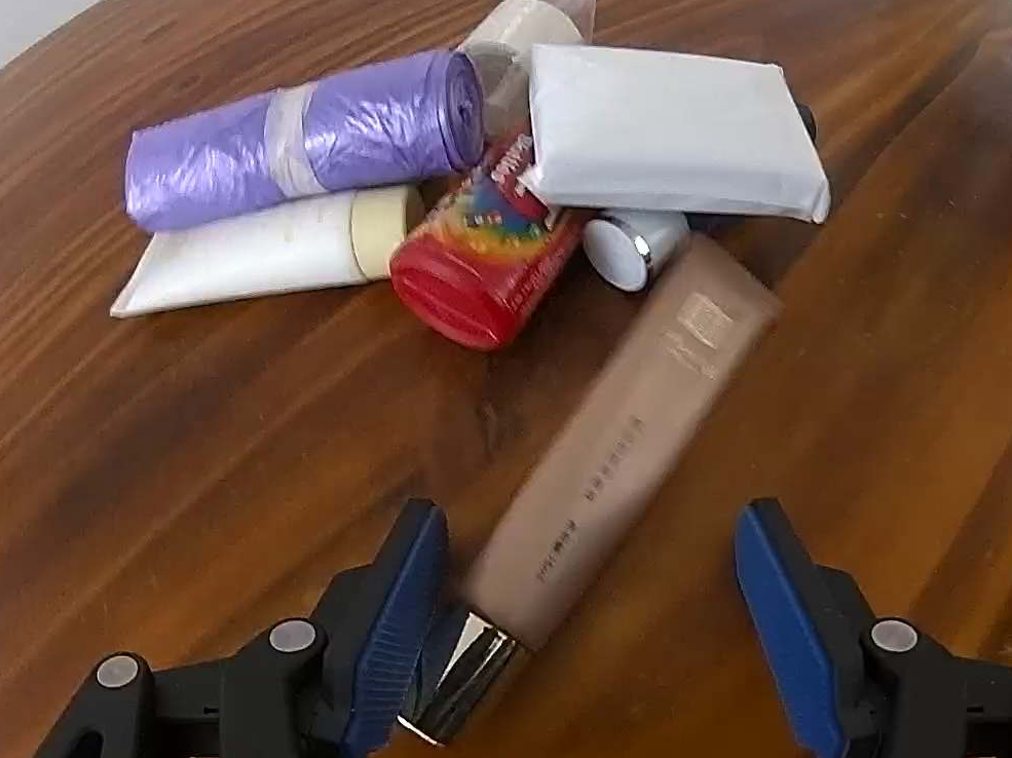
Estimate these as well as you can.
In this photo, which edge of the purple bag roll at (400,121) faces toward the tube at (708,311): left or right?
right

If you were aiming the camera, would you swing it right or left to put the tube at (708,311) dead centre?
right

